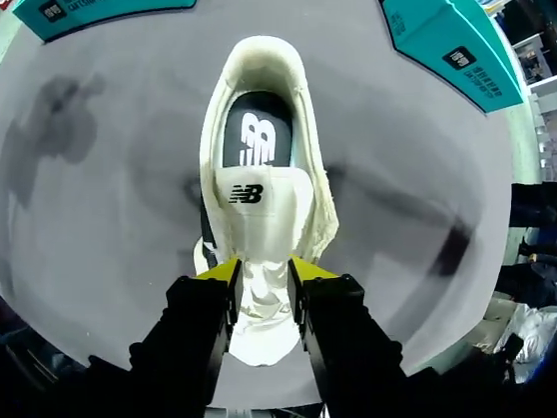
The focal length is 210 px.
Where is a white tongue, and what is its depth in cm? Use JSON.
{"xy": [266, 201], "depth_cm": 12.2}
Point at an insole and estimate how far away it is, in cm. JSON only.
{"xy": [257, 134], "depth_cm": 16.5}
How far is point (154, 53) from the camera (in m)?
0.204
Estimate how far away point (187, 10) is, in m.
0.210
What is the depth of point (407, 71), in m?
0.249
